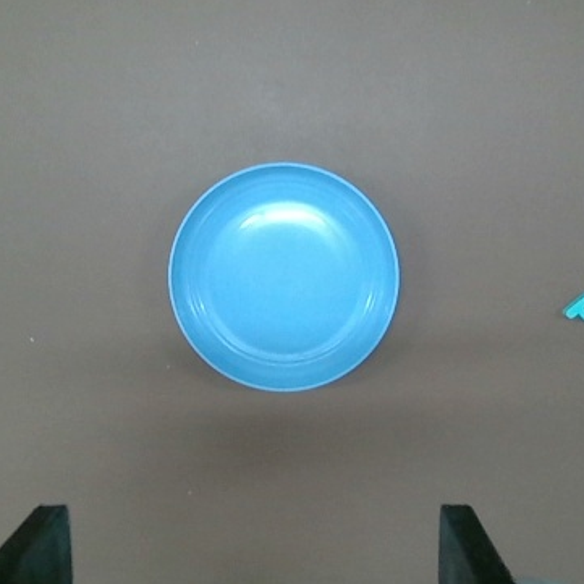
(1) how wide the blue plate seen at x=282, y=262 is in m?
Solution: 0.198
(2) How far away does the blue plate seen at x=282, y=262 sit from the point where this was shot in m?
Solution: 0.554
